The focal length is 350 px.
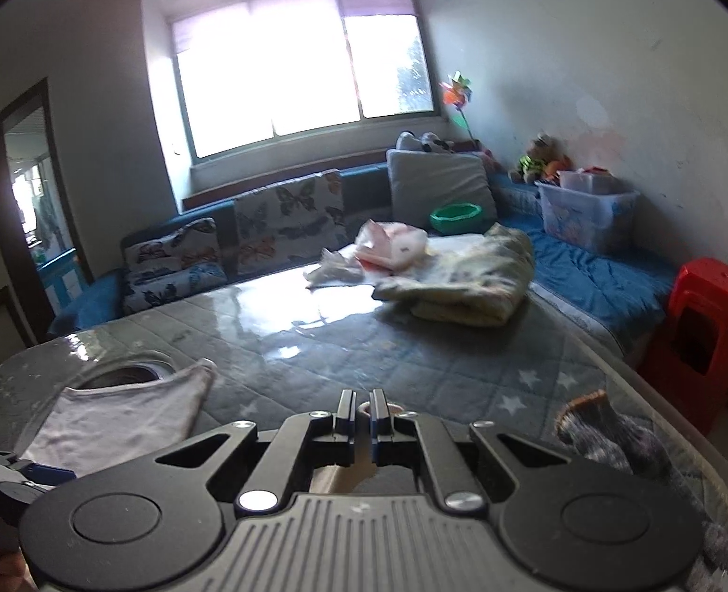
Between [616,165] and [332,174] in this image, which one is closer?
[616,165]

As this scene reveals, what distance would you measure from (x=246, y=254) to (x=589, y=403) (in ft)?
6.016

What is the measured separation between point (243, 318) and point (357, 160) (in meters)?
1.988

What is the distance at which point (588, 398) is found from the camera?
0.188m

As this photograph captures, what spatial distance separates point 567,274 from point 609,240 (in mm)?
286

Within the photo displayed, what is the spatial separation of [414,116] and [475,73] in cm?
72.9

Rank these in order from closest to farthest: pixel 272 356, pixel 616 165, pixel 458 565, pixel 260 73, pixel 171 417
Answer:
1. pixel 458 565
2. pixel 171 417
3. pixel 272 356
4. pixel 616 165
5. pixel 260 73

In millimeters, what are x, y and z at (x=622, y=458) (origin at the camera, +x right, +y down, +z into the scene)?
(151, 92, 147)

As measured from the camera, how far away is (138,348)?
0.476 metres

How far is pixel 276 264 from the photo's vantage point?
180.3 cm

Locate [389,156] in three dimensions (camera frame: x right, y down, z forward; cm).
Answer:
(14.9, -80.6, 190.8)

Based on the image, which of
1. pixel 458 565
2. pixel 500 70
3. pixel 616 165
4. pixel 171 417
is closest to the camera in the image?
pixel 458 565

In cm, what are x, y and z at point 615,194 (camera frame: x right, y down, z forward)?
(103.5, -43.3, 113.4)

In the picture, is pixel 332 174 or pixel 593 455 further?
pixel 332 174

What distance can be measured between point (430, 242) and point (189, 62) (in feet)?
9.046

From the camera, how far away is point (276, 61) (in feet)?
7.450

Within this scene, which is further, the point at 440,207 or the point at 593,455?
the point at 440,207

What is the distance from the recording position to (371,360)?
356 millimetres

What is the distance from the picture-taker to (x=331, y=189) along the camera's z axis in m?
1.845

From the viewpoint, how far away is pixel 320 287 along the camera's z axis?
0.553m

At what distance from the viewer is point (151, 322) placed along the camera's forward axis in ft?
1.849

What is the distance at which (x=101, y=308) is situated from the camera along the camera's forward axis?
1413 mm

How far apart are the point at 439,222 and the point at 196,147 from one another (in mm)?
2023
